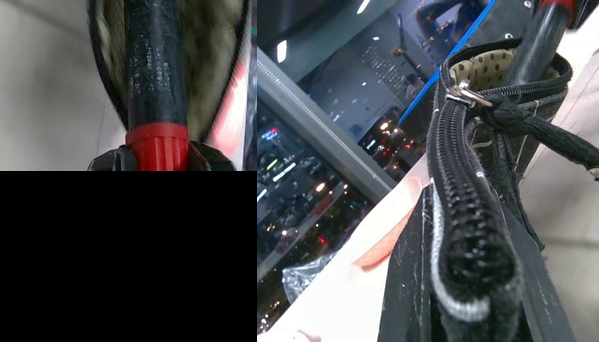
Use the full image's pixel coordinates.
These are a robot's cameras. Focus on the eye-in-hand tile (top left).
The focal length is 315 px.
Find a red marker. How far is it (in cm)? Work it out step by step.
Position in the image: (151, 51)
Edge pixels: (128, 89), (185, 88)
Span in the image = sqrt((185 - 128)**2 + (89 - 88)**2) = 57 px
Physical span ~ 1.8 cm
Depth = focal length * physical span / span in the image = 315 * 1.8 / 57 = 9.9 cm
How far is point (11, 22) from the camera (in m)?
0.180
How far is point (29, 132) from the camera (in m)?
0.190
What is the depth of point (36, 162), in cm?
19.4
